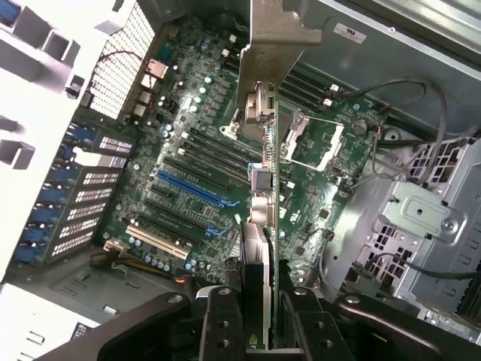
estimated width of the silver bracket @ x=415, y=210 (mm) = 49
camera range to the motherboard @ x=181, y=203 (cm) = 39.1
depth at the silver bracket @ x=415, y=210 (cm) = 31.6
